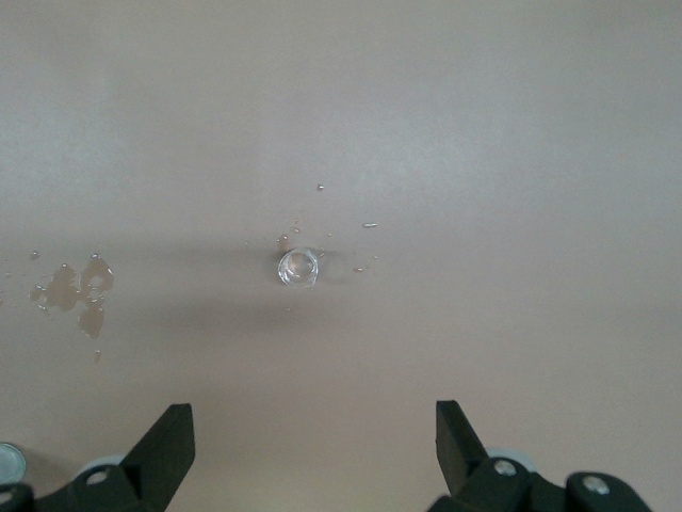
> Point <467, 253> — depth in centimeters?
It's about 60.6 cm away.
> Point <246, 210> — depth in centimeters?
It's about 58.8 cm away.
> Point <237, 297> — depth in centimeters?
It's about 60.6 cm away.
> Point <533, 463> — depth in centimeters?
It's about 66.0 cm away.
